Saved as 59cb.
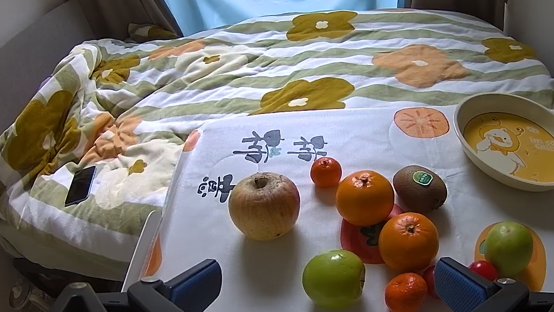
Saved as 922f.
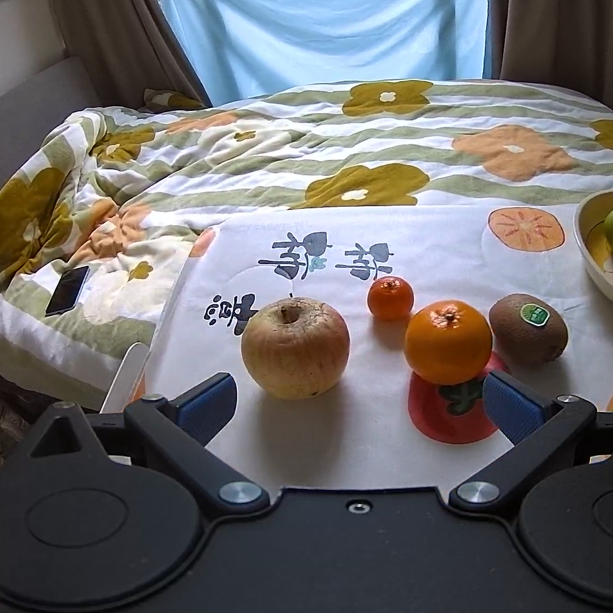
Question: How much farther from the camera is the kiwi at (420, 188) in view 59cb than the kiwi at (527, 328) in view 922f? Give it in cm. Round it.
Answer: 8 cm.

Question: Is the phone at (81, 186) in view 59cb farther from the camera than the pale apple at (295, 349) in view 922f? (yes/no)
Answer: Yes.

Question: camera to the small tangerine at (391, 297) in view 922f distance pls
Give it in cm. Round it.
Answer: Roughly 31 cm.

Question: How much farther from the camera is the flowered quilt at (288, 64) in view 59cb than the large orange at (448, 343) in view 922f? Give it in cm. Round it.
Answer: 78 cm.

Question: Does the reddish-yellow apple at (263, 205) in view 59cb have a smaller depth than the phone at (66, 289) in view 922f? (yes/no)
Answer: Yes.

